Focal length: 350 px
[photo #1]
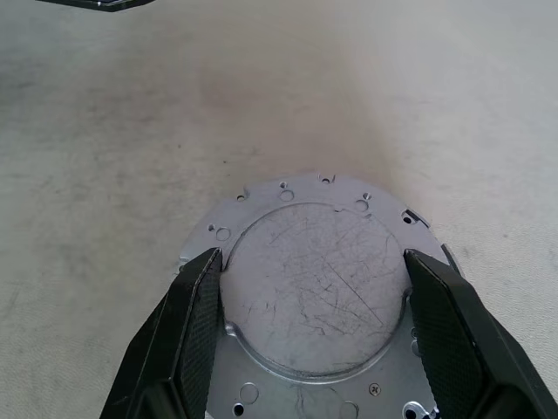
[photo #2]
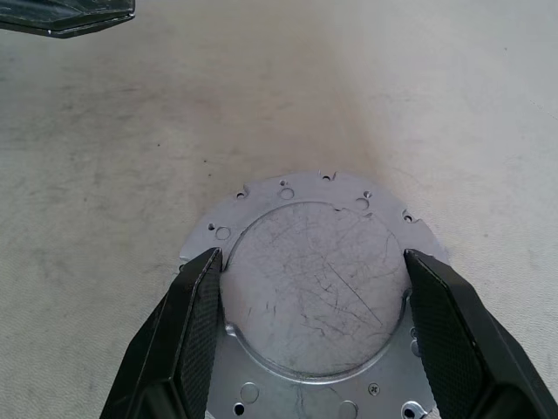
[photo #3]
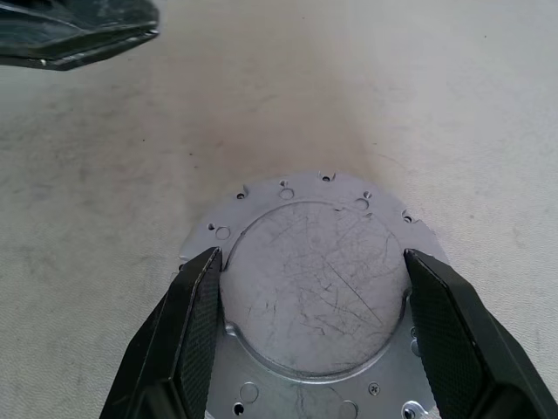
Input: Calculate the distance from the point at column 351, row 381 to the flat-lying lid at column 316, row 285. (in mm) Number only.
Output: 25
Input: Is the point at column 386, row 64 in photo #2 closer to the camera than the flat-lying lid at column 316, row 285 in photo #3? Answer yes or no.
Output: No.
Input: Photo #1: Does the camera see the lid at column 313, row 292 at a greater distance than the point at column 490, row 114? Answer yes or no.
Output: No.
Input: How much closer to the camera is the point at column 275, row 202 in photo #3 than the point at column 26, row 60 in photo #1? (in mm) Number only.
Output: 74
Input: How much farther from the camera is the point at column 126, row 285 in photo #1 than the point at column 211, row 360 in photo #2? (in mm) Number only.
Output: 30
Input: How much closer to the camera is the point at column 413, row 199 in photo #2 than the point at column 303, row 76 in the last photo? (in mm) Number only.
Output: 37
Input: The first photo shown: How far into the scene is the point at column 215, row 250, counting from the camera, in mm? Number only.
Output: 101
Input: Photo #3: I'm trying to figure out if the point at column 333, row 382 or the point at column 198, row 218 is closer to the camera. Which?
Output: point at column 333, row 382
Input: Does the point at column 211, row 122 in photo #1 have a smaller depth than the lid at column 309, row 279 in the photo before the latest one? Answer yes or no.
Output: No.
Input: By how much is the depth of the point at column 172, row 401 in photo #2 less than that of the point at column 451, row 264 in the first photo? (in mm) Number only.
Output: 44
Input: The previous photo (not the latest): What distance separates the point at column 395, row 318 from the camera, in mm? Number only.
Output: 94
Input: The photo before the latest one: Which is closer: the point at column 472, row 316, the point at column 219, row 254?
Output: point at column 472, row 316
